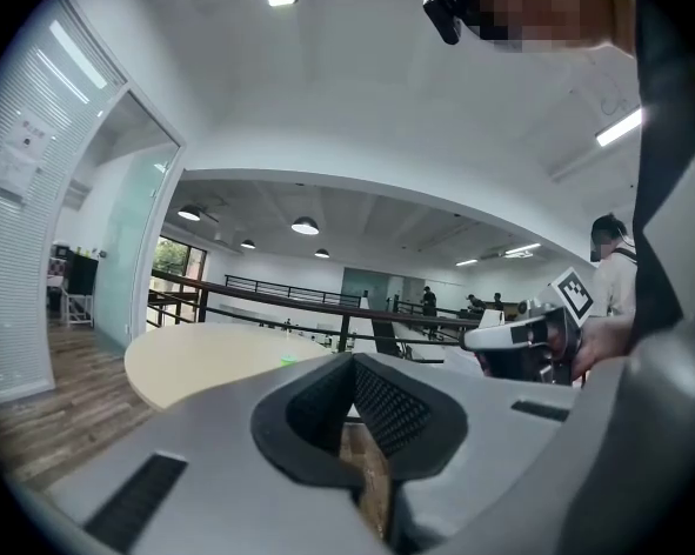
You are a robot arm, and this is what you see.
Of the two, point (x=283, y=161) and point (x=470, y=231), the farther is point (x=470, y=231).
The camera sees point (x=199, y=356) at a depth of 60 cm.
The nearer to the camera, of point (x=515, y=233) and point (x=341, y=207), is point (x=515, y=233).
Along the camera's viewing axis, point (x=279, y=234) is 675 cm out.
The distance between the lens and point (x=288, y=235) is 676 cm.
